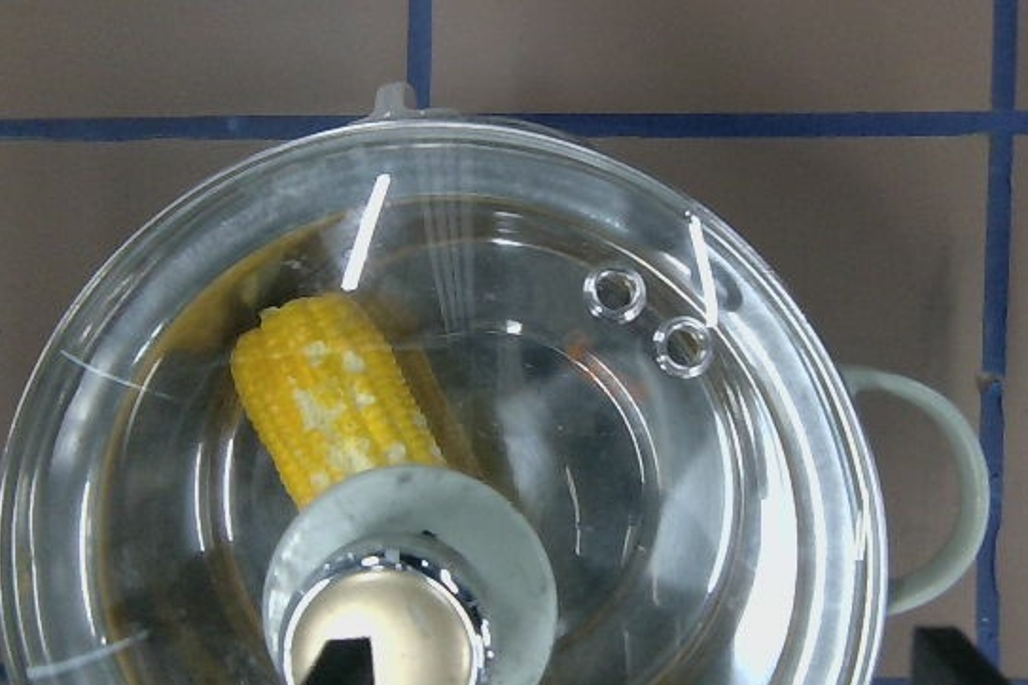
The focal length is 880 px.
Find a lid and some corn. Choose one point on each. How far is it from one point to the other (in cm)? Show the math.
Lid: at (608, 366), depth ≈ 32.8 cm
Corn: at (326, 394), depth ≈ 28.1 cm
Offset across the image ≈ 9.2 cm
Depth offset = 32.8 - 28.1 = 4.7 cm
Straight-line distance = √(offset across the image² + depth offset²) = √(9.2² + 4.7²) = 10.3 cm
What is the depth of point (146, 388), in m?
0.263
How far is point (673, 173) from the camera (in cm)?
36.6
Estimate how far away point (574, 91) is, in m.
0.366
